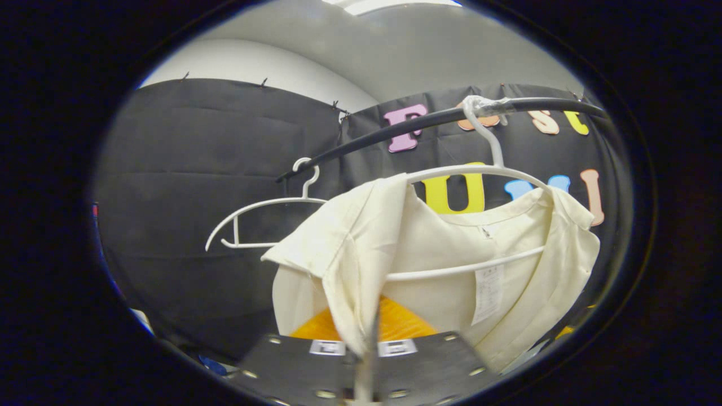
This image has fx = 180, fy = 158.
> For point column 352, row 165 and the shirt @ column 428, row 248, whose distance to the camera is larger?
point column 352, row 165
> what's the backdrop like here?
black fabric with colourful letters
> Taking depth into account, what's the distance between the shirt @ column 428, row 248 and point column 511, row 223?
about 13.1 cm
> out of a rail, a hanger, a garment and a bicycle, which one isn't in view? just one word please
bicycle
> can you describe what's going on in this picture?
a fisheye view shows a pale garment on a white hanger, hooked over a dark rail, with another white hanger beside it. a gripper with orange parts reaches in from the bottom, right by the fabric. behind it all is a black cloth backdrop with colourful letters stuck on it.
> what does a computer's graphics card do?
it handles the work of drawing images and video so they can be shown on a screen.
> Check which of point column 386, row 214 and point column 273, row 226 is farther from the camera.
point column 273, row 226
